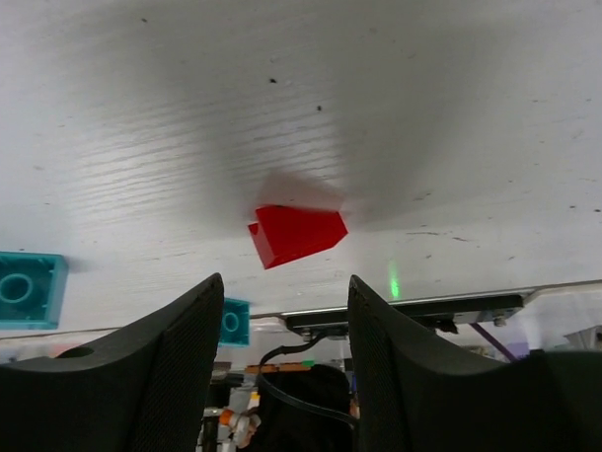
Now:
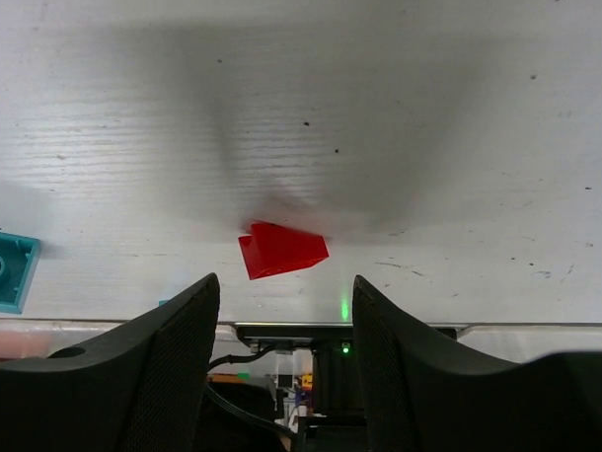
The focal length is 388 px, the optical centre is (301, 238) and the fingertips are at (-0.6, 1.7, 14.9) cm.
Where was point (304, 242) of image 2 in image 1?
[317, 221]
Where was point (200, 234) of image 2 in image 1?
[212, 227]
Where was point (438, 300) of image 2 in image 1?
[493, 265]
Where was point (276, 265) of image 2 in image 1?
[290, 251]
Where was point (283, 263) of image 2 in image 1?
[297, 248]
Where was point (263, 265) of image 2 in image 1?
[274, 253]
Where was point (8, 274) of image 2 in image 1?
[40, 292]
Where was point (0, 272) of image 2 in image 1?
[29, 292]
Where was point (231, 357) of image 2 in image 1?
[284, 348]
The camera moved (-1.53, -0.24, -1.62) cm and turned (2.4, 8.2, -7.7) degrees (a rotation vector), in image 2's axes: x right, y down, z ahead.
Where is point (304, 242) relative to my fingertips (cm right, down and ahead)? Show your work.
Same point in image 1: (317, 221)
Lens distortion: small
With the camera's turn undone = (317, 221) rotated by (-2.4, -8.2, 7.7) degrees = (263, 236)
Disparity in x = 263 - 304 = -41 px
Pixels from centre = 263 - 301 = -38 px
Depth = (focal length * move right - pixels from centre * move ahead) / disparity = (388 * (-1.53) - (-38) * (-1.62)) / (-41) = (-593.64 - 61.56) / (-41) = -655.2 / (-41) = 16.0 cm
Right of the camera = (x - centre x) * depth / focal length = (304 - 301) * 16.0 / 388 = 0.1 cm
Down from the camera = (y - centre y) * depth / focal length = (242 - 238) * 16.0 / 388 = 0.2 cm
Offset = (right, down, depth) - fingertips = (0.1, 0.2, 16.0) - (-0.6, 1.7, 14.9) = (0.7, -1.5, 1.1) cm
Is that point where the fingertips would close? no
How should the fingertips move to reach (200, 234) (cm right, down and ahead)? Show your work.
Same point in image 1: (212, 227)
Lens distortion: small
With the camera's turn undone = (212, 227) rotated by (-2.4, -8.2, 7.7) degrees = (153, 227)
Disparity in x = 153 - 200 = -47 px
Pixels from centre = 153 - 301 = -148 px
Depth = (focal length * move right - pixels from centre * move ahead) / disparity = (388 * (-1.53) - (-148) * (-1.62)) / (-47) = (-593.64 - 239.76) / (-47) = -833.4 / (-47) = 17.7 cm
Right of the camera = (x - centre x) * depth / focal length = (200 - 301) * 17.7 / 388 = -4.6 cm
Down from the camera = (y - centre y) * depth / focal length = (234 - 238) * 17.7 / 388 = -0.2 cm
Offset = (right, down, depth) - fingertips = (-4.6, -0.2, 17.7) - (-0.6, 1.7, 14.9) = (-4.0, -1.9, 2.8) cm
Is that point where the fingertips would close? no
